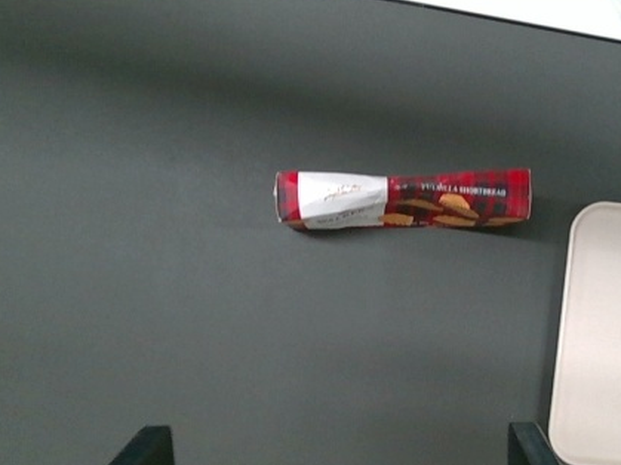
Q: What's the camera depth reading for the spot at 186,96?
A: About 59.1 centimeters.
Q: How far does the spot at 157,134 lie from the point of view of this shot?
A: About 59.3 centimeters.
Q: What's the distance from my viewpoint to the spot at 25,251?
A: About 60.4 centimeters.
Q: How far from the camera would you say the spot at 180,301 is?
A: About 58.8 centimeters.
